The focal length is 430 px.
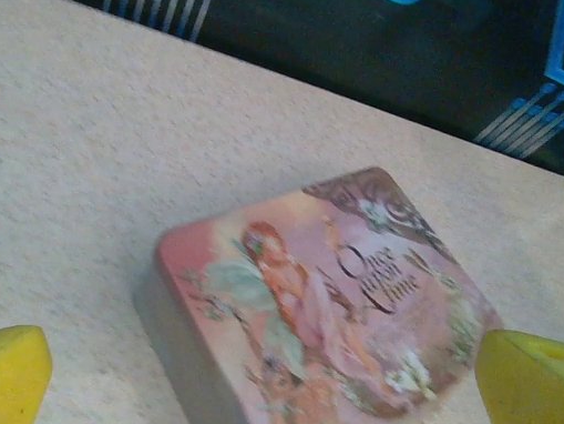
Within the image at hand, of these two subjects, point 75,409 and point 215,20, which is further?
point 215,20

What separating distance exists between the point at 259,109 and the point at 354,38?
0.170 meters

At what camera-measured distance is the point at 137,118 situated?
1.387 feet

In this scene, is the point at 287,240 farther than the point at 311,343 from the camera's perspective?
Yes

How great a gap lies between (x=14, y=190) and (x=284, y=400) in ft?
0.837

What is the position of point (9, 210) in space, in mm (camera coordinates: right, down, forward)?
(-207, -1, 313)

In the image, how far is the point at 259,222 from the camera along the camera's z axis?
0.306 m

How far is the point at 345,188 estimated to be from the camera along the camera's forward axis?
0.371m

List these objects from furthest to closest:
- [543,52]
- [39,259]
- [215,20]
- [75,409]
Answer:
[543,52] → [215,20] → [39,259] → [75,409]

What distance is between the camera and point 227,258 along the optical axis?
0.277 metres

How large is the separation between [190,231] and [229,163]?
0.181 m

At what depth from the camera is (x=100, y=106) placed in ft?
1.339

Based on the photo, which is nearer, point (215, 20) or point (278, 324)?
point (278, 324)

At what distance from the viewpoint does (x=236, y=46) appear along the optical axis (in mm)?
562

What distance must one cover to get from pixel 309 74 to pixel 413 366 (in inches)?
17.11

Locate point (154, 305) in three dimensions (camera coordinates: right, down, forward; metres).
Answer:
(-0.085, 0.063, 0.287)

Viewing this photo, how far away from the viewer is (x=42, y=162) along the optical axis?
1.140 feet

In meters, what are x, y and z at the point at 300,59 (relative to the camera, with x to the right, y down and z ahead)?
(0.026, -0.210, 0.588)

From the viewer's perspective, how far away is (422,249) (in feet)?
1.225

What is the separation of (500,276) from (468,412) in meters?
0.203

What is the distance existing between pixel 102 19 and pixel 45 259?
12.35 inches

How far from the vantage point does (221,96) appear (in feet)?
1.644

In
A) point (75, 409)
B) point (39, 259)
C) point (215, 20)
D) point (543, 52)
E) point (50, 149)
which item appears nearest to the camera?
point (75, 409)
